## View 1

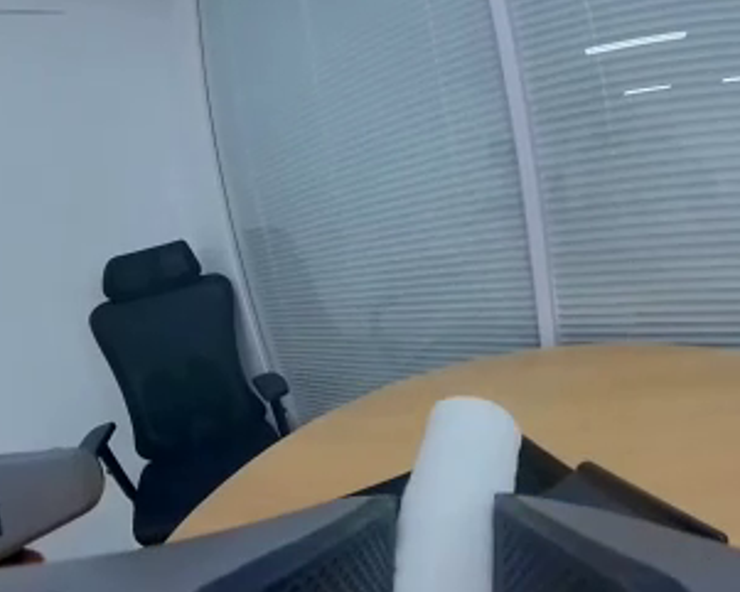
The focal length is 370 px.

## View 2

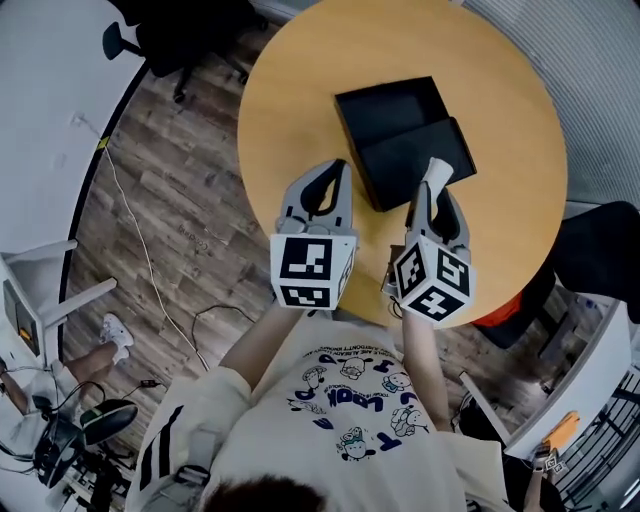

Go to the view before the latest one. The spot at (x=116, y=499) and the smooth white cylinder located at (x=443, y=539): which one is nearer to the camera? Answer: the smooth white cylinder located at (x=443, y=539)
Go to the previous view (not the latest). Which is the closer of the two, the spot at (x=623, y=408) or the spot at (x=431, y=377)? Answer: the spot at (x=623, y=408)
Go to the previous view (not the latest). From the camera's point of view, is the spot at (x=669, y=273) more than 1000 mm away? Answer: nope
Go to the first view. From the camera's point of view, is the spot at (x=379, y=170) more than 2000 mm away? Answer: nope
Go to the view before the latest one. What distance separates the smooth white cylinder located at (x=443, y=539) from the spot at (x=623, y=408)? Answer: 452 mm
